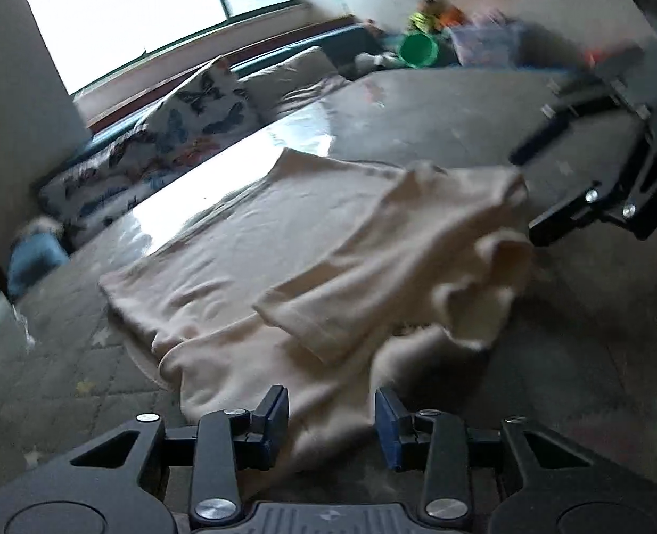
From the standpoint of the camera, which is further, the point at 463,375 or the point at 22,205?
the point at 22,205

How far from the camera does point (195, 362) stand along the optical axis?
0.696 feet

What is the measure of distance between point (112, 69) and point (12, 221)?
4.286 ft

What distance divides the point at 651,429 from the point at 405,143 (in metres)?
0.392

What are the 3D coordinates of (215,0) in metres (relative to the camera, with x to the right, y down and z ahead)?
(-0.847, -2.037, 2.395)

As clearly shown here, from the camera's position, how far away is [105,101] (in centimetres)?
207.0

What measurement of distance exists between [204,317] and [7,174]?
1.900 m

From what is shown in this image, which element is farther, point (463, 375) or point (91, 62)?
point (91, 62)

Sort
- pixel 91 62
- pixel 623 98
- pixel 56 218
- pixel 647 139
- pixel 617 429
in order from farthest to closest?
pixel 91 62 > pixel 56 218 > pixel 623 98 > pixel 647 139 > pixel 617 429

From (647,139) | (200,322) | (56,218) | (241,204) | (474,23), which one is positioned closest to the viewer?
(647,139)

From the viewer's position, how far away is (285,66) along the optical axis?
6.509ft

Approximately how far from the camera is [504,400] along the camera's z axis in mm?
165

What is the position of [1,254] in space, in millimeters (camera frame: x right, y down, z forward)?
(-1618, -106, 1453)

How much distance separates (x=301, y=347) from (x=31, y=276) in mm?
1180

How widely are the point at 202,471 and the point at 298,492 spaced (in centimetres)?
10.7

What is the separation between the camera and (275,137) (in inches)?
24.20

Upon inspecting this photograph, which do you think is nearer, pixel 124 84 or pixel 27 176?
pixel 27 176

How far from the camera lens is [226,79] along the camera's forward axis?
1.809 meters

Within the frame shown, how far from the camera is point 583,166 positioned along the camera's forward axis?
1.011 feet

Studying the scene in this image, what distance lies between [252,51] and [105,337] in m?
2.421

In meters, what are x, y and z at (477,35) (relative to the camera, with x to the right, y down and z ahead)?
(0.779, -1.245, 1.728)

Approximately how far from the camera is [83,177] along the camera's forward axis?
148.3 cm

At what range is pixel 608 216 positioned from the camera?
165 mm
